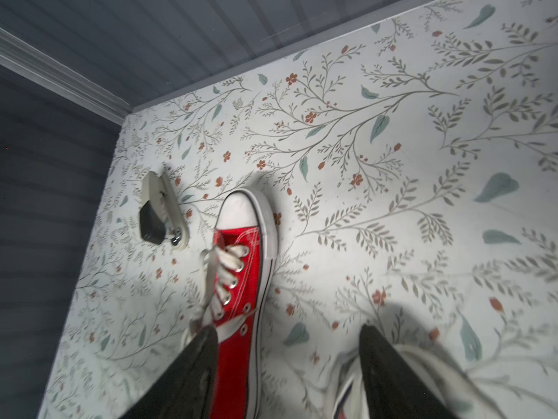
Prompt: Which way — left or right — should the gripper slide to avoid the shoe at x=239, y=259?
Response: right

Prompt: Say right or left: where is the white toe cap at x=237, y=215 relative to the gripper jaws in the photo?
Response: left

